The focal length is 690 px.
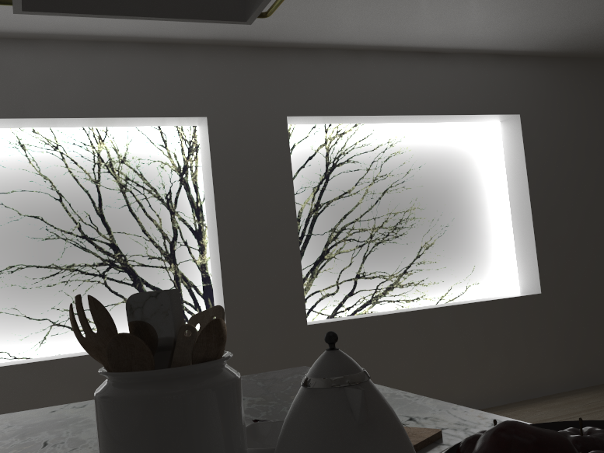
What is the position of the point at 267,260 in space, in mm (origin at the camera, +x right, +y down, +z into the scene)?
(-200, 200, 4037)

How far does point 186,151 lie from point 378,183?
1.36 m

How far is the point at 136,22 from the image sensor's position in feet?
11.8

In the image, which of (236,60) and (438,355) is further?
(438,355)

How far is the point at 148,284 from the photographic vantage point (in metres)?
4.18

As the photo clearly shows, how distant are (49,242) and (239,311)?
3.82ft

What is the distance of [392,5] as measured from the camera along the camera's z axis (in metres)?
3.68

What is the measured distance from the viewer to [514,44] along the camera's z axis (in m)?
4.59

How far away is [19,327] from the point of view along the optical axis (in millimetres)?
3894

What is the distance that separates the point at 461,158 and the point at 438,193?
0.34 meters

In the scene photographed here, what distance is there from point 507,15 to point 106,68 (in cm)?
232

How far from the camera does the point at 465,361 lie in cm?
446

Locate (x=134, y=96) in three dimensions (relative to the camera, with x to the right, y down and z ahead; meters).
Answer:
(-0.93, -0.72, 3.84)

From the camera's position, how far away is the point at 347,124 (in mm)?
4770

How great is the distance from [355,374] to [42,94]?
11.2 ft

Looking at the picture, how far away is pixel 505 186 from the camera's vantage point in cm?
521

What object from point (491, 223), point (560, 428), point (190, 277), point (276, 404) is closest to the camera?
point (560, 428)

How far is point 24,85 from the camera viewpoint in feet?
11.9

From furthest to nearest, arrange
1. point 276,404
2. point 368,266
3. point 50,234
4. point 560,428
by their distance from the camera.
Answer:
point 368,266, point 50,234, point 276,404, point 560,428

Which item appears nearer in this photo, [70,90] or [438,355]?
[70,90]

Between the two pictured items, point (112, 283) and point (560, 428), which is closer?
point (560, 428)

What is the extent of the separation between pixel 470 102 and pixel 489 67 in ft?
1.01

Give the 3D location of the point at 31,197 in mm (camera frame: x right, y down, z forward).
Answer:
(-1549, -165, 3979)
